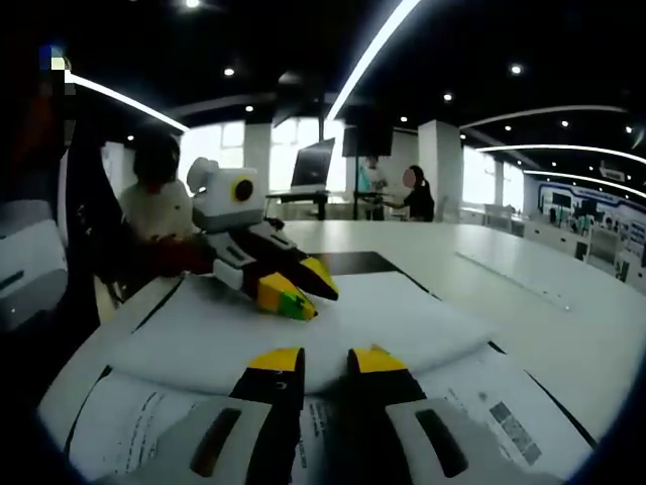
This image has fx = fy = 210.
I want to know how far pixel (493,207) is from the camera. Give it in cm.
Pixel (493,207) sits about 224.7 centimeters away.

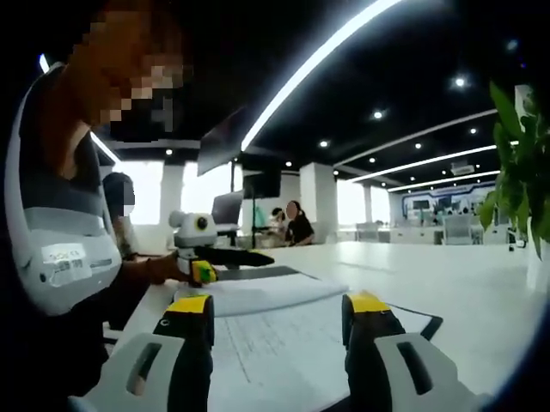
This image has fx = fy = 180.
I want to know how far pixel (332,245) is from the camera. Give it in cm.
Pixel (332,245) sits about 114.3 centimeters away.

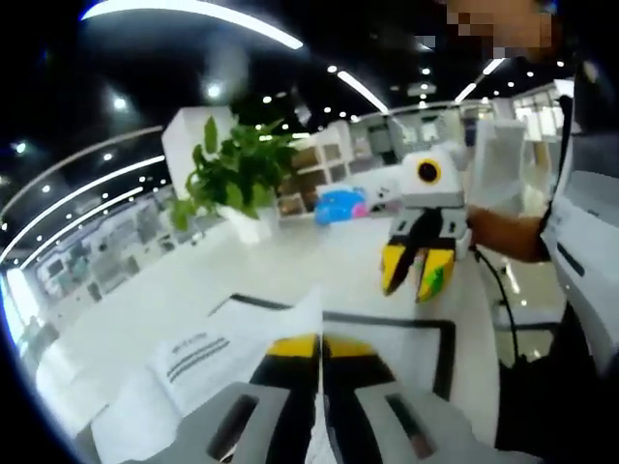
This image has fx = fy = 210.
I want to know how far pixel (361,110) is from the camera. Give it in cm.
Pixel (361,110) sits about 428.5 centimeters away.

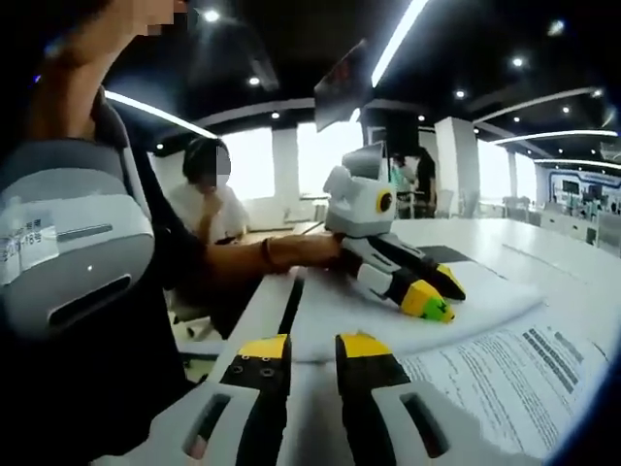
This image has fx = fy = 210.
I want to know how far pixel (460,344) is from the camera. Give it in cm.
Pixel (460,344) sits about 12.5 centimeters away.

